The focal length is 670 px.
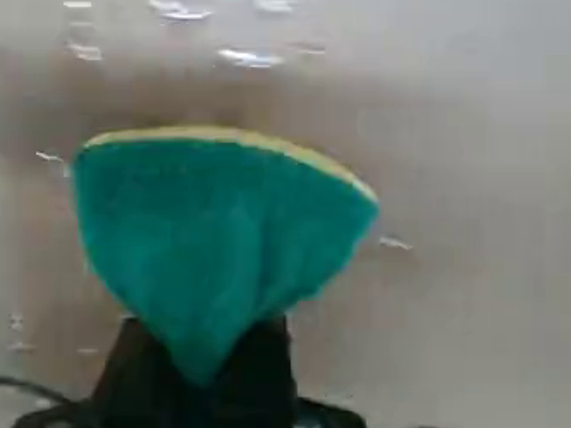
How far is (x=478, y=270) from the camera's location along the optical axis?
0.21 metres

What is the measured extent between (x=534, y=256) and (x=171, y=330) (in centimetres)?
12.5

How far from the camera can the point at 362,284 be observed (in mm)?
208

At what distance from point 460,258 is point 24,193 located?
5.21 inches

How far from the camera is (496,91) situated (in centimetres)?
19.3

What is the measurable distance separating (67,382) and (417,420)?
0.11 metres

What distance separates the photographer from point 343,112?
0.19 metres

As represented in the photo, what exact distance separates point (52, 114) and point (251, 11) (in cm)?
6.5

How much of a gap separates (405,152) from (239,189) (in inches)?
3.06

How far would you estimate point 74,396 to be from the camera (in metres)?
0.21

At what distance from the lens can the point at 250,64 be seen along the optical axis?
0.614ft

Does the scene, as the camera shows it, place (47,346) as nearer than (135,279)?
No

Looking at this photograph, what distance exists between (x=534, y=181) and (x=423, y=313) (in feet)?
0.17

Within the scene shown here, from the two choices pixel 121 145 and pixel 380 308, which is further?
pixel 380 308

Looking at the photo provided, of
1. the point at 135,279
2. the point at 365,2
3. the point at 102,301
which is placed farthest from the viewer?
the point at 102,301

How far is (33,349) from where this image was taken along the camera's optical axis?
20.9 cm

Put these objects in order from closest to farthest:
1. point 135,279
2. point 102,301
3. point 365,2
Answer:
point 135,279 → point 365,2 → point 102,301

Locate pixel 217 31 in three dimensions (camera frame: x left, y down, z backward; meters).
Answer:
(0.019, -0.052, -0.184)

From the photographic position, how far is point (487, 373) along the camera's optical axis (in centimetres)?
21.8

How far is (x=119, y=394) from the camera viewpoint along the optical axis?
0.12 metres

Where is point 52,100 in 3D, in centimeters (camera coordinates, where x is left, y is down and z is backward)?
(6.8, -3.3, -18.7)

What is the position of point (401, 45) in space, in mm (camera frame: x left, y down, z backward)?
(-33, -48, -188)

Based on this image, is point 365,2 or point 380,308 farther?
point 380,308
